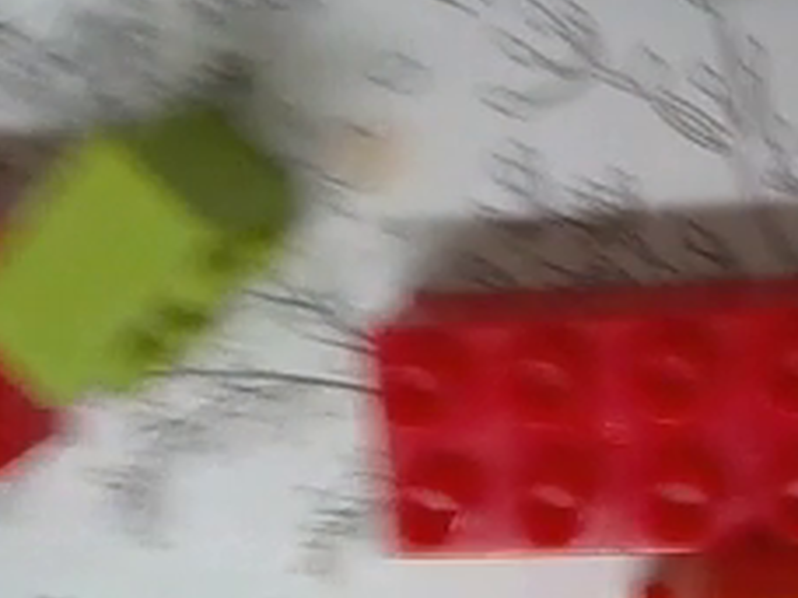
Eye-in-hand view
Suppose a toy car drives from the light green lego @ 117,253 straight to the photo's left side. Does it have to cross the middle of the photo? no
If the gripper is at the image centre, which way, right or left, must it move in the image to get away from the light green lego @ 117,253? right
